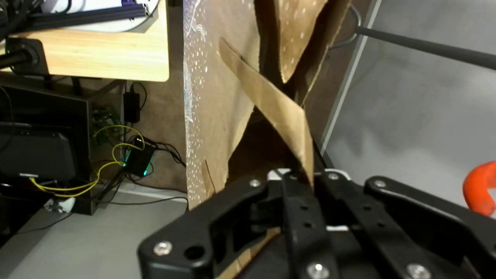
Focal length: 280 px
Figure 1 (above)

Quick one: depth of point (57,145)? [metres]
roughly 1.22 metres
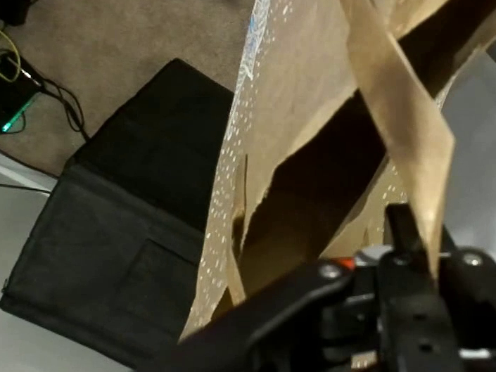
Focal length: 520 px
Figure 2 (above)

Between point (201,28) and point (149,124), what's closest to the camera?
point (149,124)
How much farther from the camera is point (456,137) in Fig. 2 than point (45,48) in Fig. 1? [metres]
0.52 metres
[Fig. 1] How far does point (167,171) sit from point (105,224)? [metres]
roughly 0.49 metres
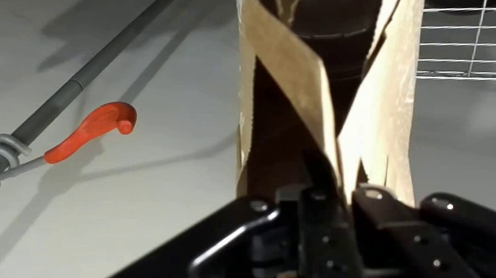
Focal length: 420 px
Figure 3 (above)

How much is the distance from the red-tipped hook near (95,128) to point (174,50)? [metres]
roughly 0.76 metres
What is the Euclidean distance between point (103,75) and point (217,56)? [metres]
roughly 0.29 metres
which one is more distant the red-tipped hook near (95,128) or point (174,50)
point (174,50)
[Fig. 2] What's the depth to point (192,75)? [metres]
roughly 1.66 metres
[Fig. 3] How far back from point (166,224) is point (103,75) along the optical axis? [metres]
roughly 0.33 metres
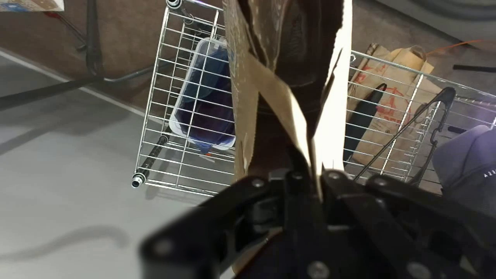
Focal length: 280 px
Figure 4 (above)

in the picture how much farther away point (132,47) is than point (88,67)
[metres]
roughly 0.27 metres
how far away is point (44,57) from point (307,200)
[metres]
roughly 1.74 metres
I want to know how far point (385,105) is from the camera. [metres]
roughly 0.96 metres
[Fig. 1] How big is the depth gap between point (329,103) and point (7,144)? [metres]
roughly 0.47 metres
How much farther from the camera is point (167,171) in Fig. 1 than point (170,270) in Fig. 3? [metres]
1.85 metres
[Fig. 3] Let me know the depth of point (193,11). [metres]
roughly 1.32 metres
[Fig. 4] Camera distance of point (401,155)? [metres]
roughly 1.04 metres
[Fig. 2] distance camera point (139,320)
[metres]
roughly 1.34 metres
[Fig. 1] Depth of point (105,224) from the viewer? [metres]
roughly 1.66 metres
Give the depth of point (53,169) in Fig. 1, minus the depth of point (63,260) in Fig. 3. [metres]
0.65 metres
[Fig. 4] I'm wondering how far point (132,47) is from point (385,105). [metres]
roughly 1.23 metres
